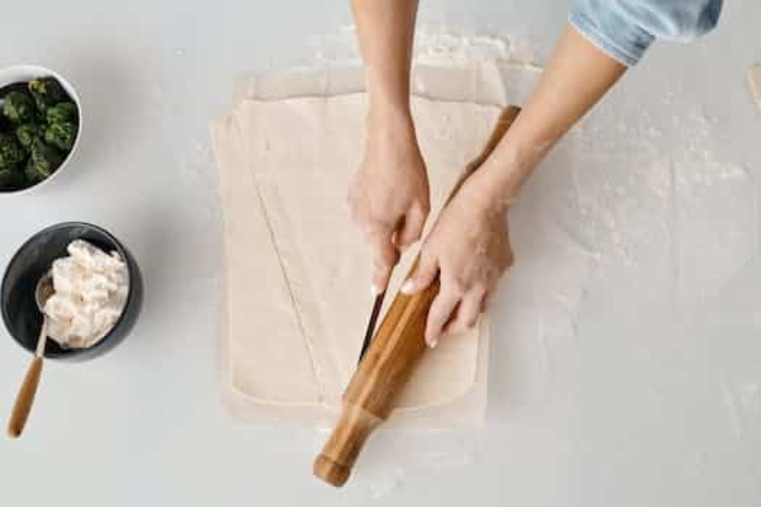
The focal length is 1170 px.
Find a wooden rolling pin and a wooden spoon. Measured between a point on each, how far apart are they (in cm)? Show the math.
Wooden rolling pin: pixel (389, 358), depth ~ 110.2 cm
Wooden spoon: pixel (34, 367), depth ~ 110.6 cm
Offset across the image ~ 33.7 cm
Depth offset = 110.6 - 110.2 = 0.4 cm
Straight-line distance = sqrt(offset across the image**2 + depth offset**2) = sqrt(33.7**2 + 0.4**2) = 33.7 cm
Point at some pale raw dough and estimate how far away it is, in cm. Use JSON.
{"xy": [328, 252], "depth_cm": 118.9}
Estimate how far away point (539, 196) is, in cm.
121.7
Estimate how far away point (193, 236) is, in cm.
122.1
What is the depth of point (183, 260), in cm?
121.5
